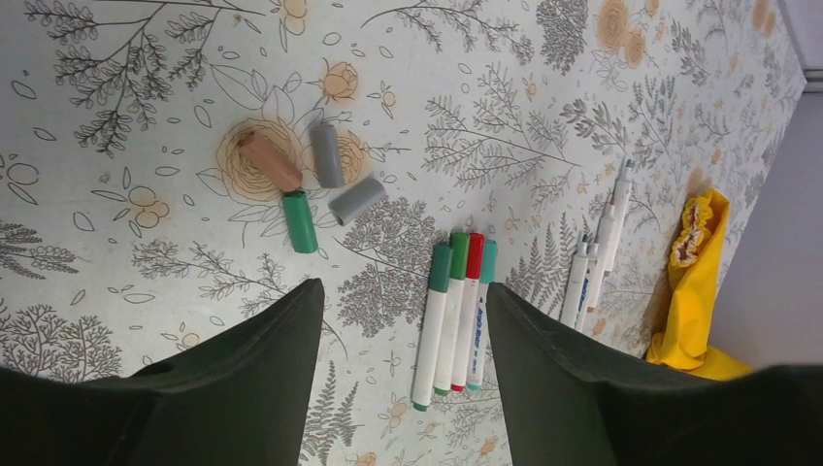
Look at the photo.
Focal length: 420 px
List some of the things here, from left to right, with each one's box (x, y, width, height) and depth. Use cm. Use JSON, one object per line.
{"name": "brown marker cap", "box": [239, 131, 64, 61], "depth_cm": 18.6}
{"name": "green marker cap", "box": [281, 190, 37, 63], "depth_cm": 20.4}
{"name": "gray marker cap", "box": [310, 124, 35, 64], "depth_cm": 20.3}
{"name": "gray marker cap", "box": [328, 177, 59, 48], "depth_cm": 21.9}
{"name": "white marker", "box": [412, 245, 40, 167], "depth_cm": 27.1}
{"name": "green marker cap", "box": [428, 244, 24, 49], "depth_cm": 27.0}
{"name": "white marker", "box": [434, 233, 35, 163], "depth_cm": 27.5}
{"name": "green marker cap", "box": [450, 233, 20, 47], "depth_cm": 27.5}
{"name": "white marker", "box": [451, 233, 33, 158], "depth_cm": 28.8}
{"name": "white marker", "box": [467, 240, 31, 151], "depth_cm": 31.4}
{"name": "green marker cap", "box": [479, 239, 19, 44], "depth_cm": 29.3}
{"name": "white marker", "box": [560, 235, 28, 93], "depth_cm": 37.1}
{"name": "white marker", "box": [574, 243, 26, 88], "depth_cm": 37.9}
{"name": "white marker", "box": [584, 205, 31, 104], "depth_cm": 38.2}
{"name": "white marker", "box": [604, 159, 30, 113], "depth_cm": 38.0}
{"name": "yellow fabric pouch", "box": [646, 189, 105, 191], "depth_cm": 48.6}

